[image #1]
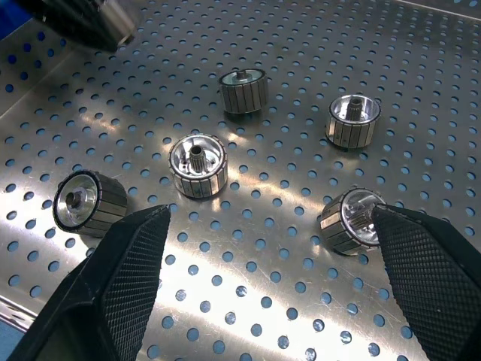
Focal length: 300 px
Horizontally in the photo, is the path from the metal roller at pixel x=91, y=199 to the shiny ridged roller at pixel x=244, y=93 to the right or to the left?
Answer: right
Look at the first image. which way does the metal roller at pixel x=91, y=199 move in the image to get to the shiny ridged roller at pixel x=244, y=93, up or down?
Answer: up
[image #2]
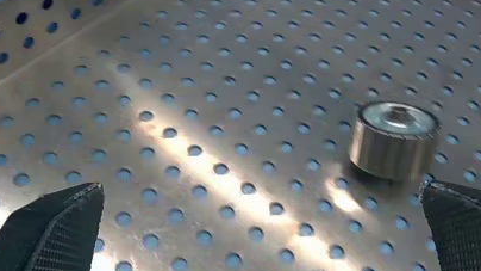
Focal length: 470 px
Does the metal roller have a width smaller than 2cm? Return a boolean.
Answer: false
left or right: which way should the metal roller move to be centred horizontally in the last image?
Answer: left
